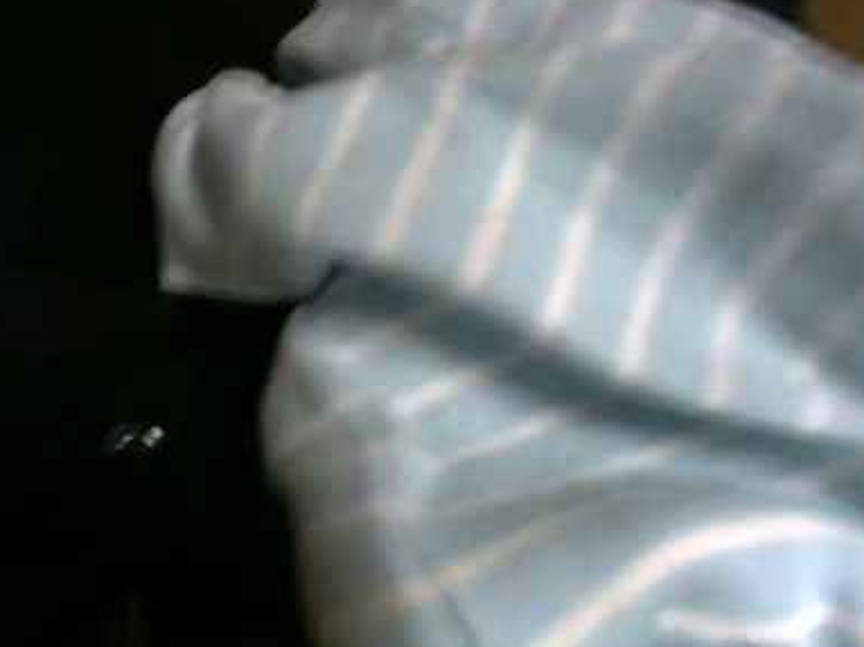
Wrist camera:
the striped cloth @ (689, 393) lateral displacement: right 3.7 cm
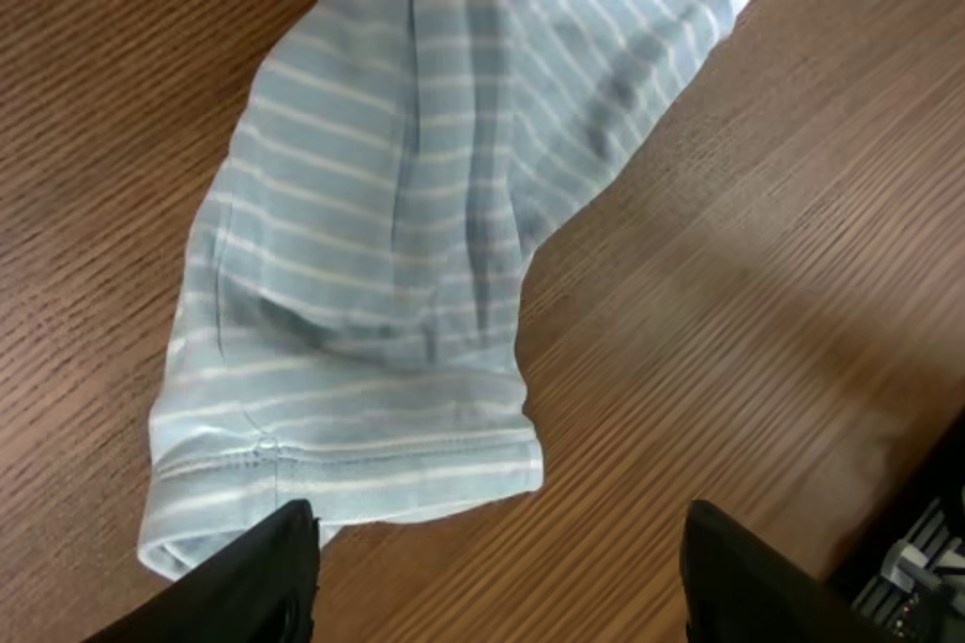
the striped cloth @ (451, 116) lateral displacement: left 1.7 cm
